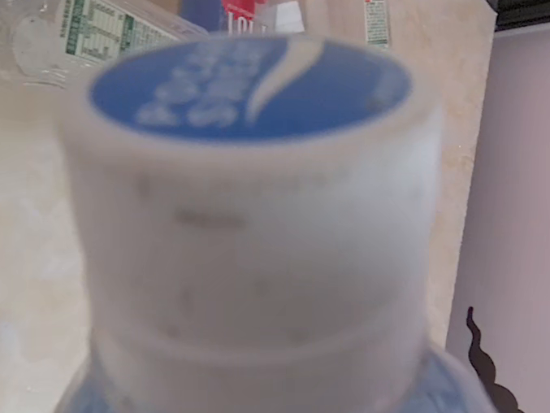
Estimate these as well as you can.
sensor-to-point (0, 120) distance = 0.295 m.
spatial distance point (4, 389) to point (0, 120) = 0.140 m.
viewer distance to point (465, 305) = 0.720 m.
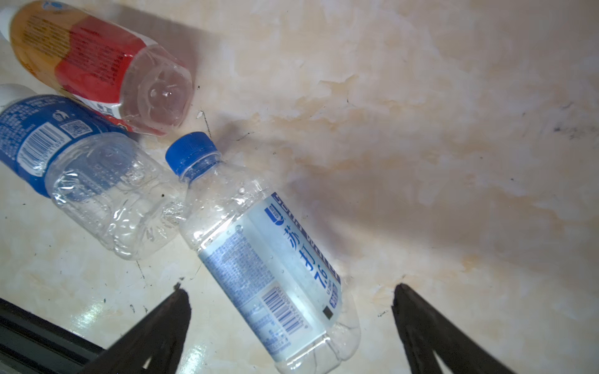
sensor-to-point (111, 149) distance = 0.147 m.
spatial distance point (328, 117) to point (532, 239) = 0.165 m.
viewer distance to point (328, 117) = 0.163 m.
